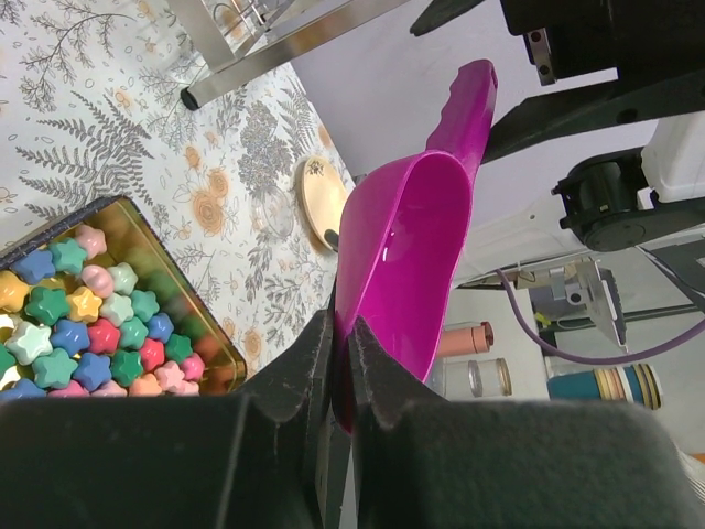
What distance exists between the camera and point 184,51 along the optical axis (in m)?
0.449

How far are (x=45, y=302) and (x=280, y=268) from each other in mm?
294

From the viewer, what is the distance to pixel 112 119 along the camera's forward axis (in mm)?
350

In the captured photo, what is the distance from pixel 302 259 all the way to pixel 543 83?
0.378 m

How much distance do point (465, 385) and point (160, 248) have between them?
2.810 feet

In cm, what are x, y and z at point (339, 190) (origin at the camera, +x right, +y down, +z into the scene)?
(-0.7, -12.9, 71.2)

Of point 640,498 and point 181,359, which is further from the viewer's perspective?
point 181,359

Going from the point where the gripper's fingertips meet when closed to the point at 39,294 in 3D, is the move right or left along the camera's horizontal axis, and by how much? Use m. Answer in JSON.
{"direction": "left", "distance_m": 0.178}

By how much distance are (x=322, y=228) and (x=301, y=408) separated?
575 millimetres

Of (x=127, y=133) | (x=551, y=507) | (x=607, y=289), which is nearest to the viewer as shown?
(x=551, y=507)

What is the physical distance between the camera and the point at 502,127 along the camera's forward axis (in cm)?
23.6

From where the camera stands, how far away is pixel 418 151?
0.813 metres

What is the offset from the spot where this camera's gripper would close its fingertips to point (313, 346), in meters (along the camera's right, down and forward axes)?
(-0.006, 0.001, -0.042)

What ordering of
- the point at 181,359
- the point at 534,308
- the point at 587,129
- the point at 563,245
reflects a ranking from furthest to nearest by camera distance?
the point at 534,308 → the point at 563,245 → the point at 181,359 → the point at 587,129

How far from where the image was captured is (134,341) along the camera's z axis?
0.303 metres

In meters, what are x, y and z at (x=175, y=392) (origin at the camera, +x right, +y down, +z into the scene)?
(-0.128, 0.095, 0.328)

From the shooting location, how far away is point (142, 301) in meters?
0.315

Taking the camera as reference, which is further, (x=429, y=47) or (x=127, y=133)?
(x=429, y=47)

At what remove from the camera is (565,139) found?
71.8 centimetres

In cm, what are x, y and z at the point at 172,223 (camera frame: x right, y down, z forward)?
(-15.3, -4.0, 38.4)

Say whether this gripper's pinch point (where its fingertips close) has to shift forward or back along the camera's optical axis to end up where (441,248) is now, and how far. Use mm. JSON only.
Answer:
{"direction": "forward", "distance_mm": 46}

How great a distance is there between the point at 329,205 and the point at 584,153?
1.456ft

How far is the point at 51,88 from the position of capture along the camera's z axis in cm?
30.6

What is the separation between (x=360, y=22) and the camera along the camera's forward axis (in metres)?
0.368

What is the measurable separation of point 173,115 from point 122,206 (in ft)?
0.564

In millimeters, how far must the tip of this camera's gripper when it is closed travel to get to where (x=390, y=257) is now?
52

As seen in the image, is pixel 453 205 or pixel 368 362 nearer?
pixel 368 362
